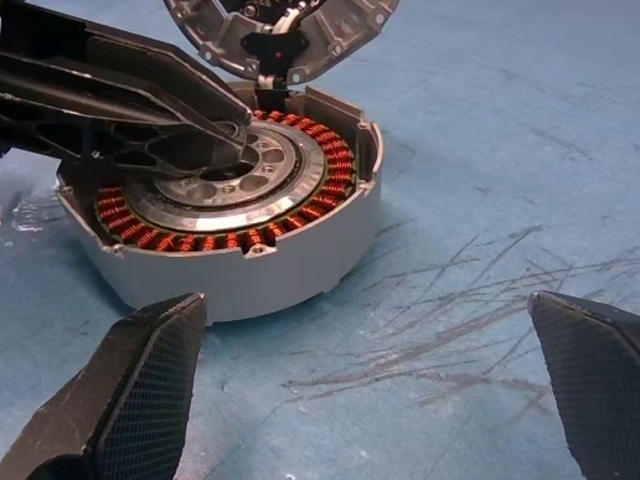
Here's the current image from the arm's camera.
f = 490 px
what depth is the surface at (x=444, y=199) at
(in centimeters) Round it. around 19 centimeters
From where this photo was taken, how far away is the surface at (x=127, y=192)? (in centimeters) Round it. around 15 centimeters
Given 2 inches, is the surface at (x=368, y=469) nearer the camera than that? no
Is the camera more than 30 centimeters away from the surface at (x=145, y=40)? no
